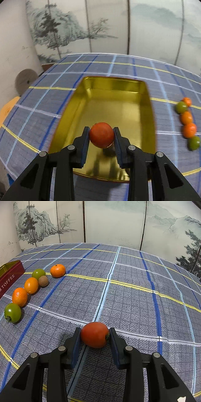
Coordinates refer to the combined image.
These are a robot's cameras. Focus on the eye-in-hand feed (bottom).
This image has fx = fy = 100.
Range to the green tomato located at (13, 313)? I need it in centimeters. 10.7 cm
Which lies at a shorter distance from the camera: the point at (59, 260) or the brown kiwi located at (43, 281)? The brown kiwi located at (43, 281)
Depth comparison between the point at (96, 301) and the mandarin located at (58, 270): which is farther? The mandarin located at (58, 270)
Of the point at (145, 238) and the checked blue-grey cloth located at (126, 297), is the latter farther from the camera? No
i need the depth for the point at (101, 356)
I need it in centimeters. 10.4 cm
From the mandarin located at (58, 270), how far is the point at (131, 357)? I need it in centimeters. 21.7 cm
